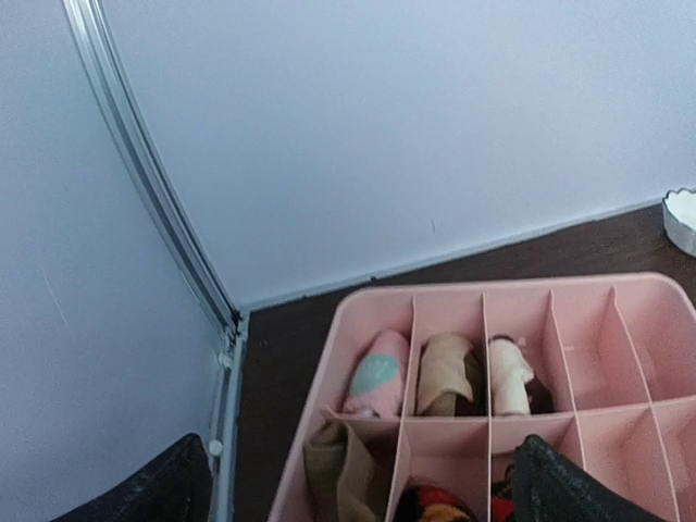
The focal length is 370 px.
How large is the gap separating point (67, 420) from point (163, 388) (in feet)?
0.43

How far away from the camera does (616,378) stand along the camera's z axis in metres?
0.24

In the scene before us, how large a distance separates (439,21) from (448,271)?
30.2cm

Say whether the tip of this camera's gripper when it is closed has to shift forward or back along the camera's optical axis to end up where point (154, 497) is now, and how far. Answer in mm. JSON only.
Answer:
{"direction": "back", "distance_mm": 29}

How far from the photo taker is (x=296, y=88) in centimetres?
35.8

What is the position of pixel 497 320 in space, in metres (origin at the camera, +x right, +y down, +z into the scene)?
(0.123, 0.042, 0.303)

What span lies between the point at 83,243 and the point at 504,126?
1.548 ft

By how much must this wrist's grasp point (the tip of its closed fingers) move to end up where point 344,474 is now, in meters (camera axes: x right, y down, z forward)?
(-0.009, 0.067, 0.101)

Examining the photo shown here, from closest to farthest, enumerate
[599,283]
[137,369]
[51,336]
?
1. [51,336]
2. [599,283]
3. [137,369]

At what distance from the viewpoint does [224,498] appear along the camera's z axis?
27.7 cm

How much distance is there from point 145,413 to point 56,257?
0.16 metres

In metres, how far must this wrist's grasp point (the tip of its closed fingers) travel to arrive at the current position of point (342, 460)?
0.14

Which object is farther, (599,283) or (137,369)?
(137,369)

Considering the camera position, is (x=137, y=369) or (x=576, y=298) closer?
(x=576, y=298)

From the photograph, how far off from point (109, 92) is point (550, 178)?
56.1 centimetres

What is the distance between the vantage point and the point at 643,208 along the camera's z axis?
18.01 inches

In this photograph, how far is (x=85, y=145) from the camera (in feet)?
0.93

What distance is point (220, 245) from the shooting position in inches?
17.93

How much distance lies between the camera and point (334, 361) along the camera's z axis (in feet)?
0.90

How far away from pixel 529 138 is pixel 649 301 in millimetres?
253

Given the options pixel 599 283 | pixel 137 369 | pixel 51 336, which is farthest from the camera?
pixel 137 369

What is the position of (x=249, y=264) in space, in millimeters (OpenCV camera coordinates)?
(-144, -10, 477)

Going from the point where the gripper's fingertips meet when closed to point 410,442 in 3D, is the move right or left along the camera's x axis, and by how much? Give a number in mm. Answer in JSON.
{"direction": "right", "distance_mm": 38}

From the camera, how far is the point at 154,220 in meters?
0.39

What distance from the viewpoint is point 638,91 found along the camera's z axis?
37.3 centimetres

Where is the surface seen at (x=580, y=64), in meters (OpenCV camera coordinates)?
(0.284, -0.264, 0.356)
